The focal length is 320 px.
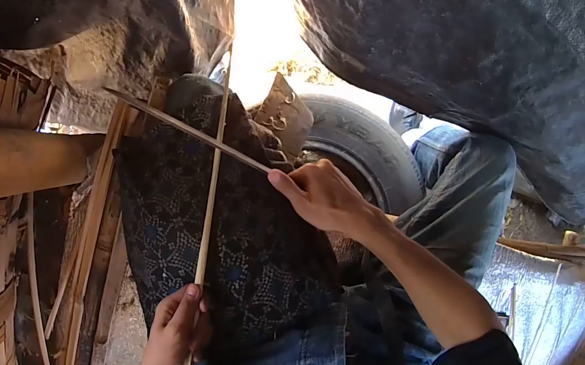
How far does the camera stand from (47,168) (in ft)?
1.001

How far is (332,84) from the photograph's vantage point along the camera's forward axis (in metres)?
1.017

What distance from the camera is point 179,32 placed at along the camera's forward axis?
40.5 centimetres

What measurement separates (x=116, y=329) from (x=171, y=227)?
0.303m

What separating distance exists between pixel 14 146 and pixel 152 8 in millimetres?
249

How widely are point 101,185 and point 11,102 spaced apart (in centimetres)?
19.8

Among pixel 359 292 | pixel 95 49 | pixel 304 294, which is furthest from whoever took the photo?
pixel 95 49

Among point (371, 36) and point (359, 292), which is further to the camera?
point (359, 292)

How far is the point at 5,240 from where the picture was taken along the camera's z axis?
13.36 inches

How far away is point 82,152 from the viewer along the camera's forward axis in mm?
381

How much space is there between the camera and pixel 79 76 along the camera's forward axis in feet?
1.810

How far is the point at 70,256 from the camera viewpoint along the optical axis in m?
0.464

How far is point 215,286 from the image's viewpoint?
1.152 ft

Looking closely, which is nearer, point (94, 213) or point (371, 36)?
point (371, 36)

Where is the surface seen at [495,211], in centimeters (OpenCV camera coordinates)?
(32.9, 5.6, 44.2)

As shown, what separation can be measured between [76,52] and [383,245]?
2.149ft

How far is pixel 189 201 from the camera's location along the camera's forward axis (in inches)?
14.50

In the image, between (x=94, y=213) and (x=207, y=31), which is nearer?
(x=94, y=213)

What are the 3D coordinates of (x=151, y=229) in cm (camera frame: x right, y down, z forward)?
(-17.0, 6.2, 36.7)

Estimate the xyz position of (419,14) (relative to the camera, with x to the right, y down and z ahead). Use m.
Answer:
(0.151, -0.174, 0.301)

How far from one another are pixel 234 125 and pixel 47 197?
405 mm

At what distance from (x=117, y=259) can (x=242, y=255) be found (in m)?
0.259

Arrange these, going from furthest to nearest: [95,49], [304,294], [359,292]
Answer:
[95,49], [359,292], [304,294]
